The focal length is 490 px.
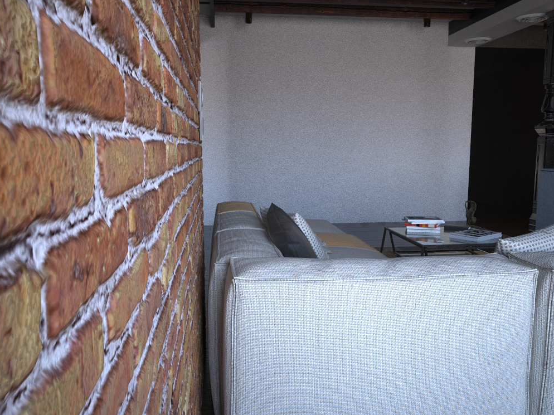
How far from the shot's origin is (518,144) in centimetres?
836

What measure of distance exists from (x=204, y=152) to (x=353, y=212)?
7.22ft

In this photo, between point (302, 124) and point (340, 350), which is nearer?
point (340, 350)

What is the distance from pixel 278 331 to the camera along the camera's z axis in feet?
4.97

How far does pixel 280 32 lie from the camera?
648cm

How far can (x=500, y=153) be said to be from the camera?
890cm

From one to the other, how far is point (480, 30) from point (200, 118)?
497 centimetres

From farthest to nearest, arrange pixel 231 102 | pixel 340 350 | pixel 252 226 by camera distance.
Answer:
pixel 231 102
pixel 252 226
pixel 340 350

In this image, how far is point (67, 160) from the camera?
0.29m

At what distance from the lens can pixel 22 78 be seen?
23cm

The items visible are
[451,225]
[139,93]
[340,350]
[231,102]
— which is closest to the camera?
[139,93]

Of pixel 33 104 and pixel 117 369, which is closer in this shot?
pixel 33 104

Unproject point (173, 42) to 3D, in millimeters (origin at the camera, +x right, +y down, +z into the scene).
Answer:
(-220, -349, 1050)

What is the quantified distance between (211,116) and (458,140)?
345 centimetres

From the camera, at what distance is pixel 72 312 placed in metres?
0.30

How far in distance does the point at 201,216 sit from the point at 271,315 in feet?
3.03

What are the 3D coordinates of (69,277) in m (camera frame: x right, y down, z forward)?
(-0.12, 0.04, 0.29)

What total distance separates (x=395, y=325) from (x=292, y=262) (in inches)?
14.9

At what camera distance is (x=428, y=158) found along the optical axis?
6918 millimetres

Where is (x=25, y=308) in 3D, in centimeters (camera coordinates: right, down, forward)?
(-12, 5, 23)

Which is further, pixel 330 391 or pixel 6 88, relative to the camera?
pixel 330 391

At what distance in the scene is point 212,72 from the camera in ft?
21.2

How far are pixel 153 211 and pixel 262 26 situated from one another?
20.5ft
